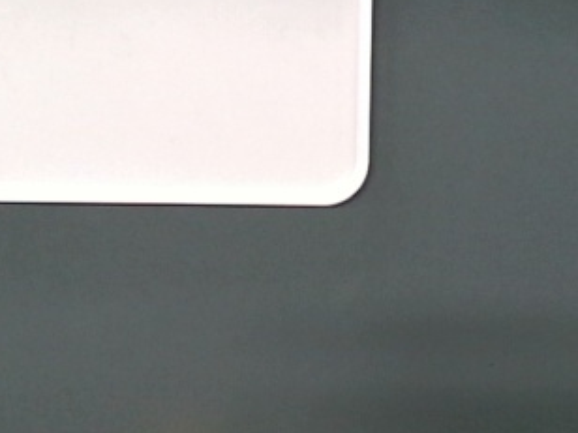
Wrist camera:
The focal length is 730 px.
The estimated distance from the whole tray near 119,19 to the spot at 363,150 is 21.4 centimetres.
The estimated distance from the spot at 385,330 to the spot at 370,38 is 23.2 centimetres.
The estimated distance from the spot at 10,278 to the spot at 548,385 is 45.0 centimetres.
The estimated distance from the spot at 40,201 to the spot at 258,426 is 25.5 centimetres.
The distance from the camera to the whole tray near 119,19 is 56.9 centimetres.
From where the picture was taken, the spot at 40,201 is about 58.8 centimetres away.
